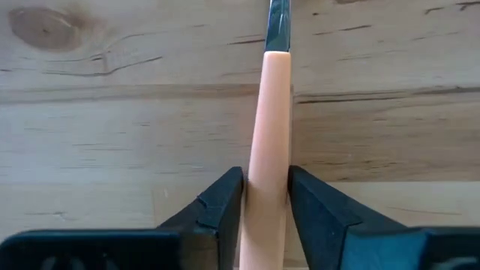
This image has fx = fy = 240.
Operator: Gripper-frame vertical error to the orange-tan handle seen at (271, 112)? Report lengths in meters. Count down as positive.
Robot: -0.031
